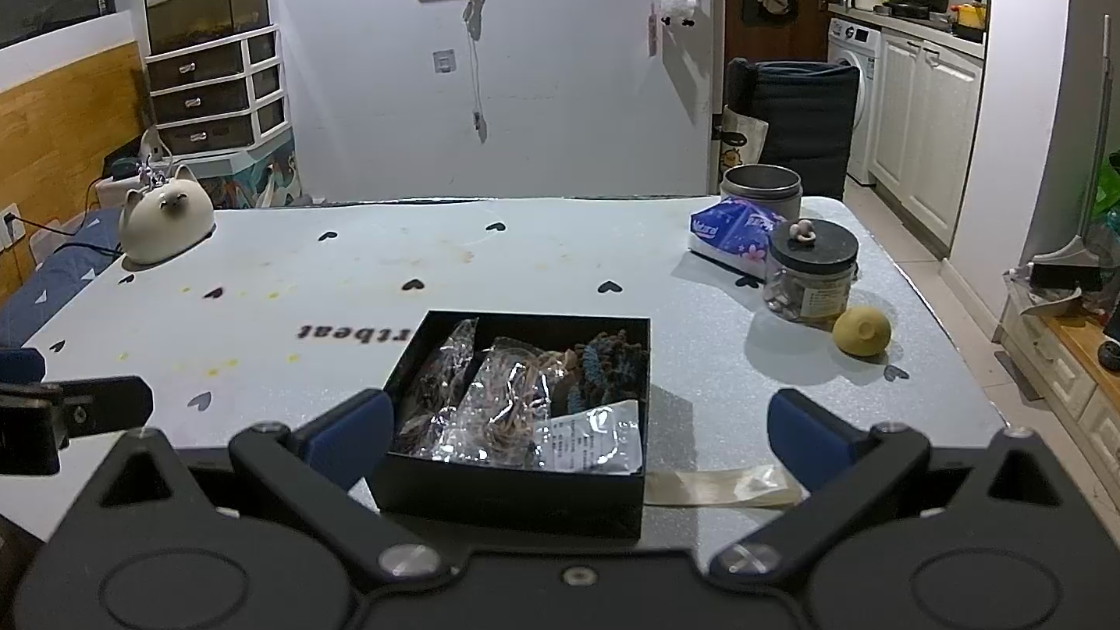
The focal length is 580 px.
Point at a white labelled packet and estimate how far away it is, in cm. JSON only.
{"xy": [596, 439], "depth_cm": 37.5}
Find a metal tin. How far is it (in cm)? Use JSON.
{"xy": [762, 189], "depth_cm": 73.5}
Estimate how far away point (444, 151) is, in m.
1.480
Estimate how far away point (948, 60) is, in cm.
183.2
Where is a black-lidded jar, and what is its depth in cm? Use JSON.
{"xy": [811, 271], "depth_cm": 54.5}
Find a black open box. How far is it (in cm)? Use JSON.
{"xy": [510, 501], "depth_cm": 35.1}
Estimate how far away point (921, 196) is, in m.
2.165
